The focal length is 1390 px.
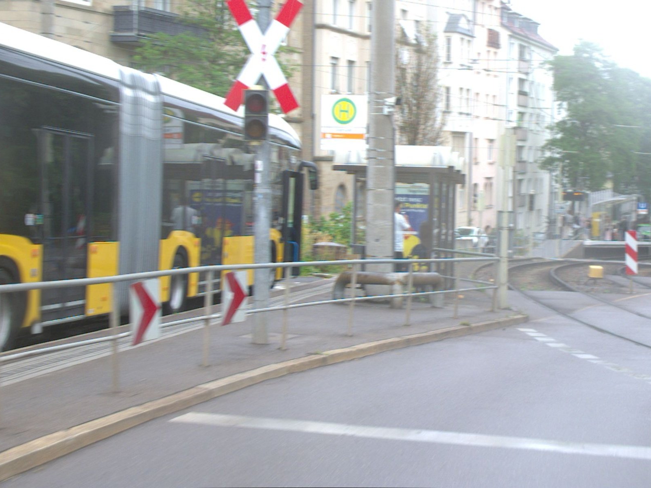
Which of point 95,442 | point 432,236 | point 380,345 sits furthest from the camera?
point 432,236

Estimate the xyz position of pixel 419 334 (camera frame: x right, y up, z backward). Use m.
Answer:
(1.23, -1.18, -18.24)

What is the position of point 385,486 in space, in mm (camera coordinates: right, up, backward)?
(360, -1448, -8404)

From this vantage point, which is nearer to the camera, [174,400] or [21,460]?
[21,460]

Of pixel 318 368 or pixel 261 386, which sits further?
pixel 318 368

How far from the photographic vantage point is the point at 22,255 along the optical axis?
1359cm

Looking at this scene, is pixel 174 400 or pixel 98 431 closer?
pixel 98 431

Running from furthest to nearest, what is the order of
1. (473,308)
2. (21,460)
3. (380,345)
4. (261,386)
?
(473,308) > (380,345) > (261,386) > (21,460)

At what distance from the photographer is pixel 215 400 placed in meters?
11.3

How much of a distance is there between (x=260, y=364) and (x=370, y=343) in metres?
3.09

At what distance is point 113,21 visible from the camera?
48.7m

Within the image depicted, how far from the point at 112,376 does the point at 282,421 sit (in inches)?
78.4

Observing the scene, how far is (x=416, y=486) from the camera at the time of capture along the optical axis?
8.44 metres

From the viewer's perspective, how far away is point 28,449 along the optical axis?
852 centimetres

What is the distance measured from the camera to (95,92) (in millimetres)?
14685

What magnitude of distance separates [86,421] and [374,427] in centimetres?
236

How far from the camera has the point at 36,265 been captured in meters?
13.9

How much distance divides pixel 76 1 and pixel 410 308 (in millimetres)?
28339

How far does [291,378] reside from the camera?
43.3 feet

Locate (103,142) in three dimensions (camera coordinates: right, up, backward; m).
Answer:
(-2.51, 1.15, -15.75)

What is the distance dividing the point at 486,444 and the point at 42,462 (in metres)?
3.30

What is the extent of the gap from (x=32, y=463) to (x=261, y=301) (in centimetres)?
548

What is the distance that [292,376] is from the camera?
43.6 feet
